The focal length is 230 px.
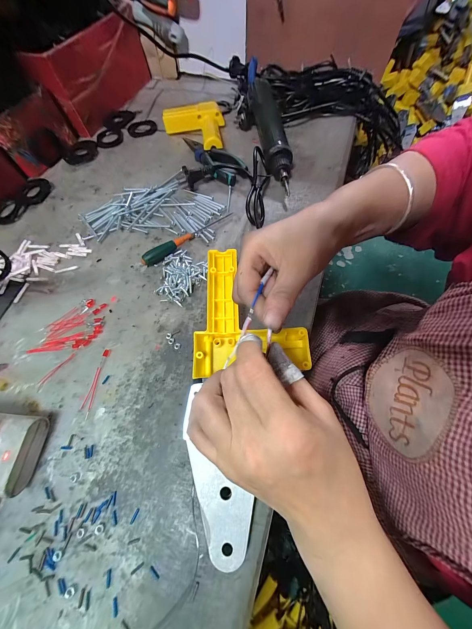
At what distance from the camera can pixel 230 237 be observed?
333mm

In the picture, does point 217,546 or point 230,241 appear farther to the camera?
point 230,241

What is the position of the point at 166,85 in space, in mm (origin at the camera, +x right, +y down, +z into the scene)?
(-168, -551, 557)

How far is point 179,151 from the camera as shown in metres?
0.441

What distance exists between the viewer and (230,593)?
17.6cm

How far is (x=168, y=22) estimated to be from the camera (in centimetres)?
47.6

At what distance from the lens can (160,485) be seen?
0.209 m

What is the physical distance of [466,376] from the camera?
186 millimetres

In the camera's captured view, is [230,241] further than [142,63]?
No

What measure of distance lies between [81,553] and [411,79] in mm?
2354

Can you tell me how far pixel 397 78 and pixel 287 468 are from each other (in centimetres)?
232.2

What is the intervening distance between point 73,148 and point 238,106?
1.090 feet

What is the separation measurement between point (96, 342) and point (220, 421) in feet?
0.691

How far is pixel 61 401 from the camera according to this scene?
0.810ft

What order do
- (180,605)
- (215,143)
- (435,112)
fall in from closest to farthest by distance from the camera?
1. (180,605)
2. (215,143)
3. (435,112)

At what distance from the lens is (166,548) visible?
0.621 feet

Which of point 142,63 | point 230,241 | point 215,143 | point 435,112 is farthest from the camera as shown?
point 435,112

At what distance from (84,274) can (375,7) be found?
813mm

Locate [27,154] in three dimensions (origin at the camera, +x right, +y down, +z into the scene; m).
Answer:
(-0.359, -0.275, 0.398)

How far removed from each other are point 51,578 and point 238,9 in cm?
83.5

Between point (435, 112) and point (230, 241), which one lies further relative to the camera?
point (435, 112)

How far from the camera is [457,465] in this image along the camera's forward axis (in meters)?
0.170

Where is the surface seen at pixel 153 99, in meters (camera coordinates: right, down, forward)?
(-0.188, -0.488, 0.524)
